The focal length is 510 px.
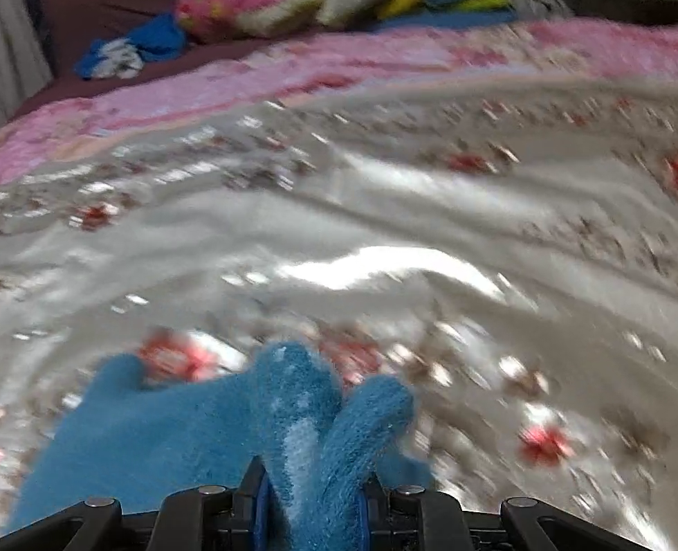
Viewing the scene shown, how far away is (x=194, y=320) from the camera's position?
39.5 cm

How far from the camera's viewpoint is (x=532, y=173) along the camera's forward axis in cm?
48.3

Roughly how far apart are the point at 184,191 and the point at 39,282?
188 millimetres

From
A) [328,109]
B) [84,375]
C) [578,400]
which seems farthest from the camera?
[328,109]

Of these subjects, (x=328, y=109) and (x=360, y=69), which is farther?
(x=360, y=69)

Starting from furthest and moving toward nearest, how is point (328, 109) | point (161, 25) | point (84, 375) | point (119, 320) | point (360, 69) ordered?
1. point (161, 25)
2. point (360, 69)
3. point (328, 109)
4. point (119, 320)
5. point (84, 375)

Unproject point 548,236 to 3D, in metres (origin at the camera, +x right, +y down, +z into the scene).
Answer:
(0.179, -0.037, 0.416)

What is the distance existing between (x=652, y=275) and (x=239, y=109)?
574 mm

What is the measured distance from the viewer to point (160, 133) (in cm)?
71.7

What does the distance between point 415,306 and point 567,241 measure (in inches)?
6.07

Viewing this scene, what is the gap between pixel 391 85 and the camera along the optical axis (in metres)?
0.691

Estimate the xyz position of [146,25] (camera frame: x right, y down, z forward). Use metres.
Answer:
(-0.695, -0.957, 1.672)

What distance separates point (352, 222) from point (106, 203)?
31.8 cm

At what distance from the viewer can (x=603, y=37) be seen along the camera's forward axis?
81.6cm

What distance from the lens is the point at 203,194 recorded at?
0.537 metres

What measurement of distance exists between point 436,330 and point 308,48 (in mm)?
778

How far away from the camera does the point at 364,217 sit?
0.453 meters

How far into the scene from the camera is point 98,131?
813 millimetres

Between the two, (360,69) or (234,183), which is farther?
(360,69)

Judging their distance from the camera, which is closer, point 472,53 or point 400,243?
point 400,243

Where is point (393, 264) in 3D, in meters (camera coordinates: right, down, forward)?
(0.043, -0.009, 0.405)

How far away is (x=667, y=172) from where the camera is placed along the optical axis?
467 millimetres

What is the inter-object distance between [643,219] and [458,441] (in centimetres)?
29.3
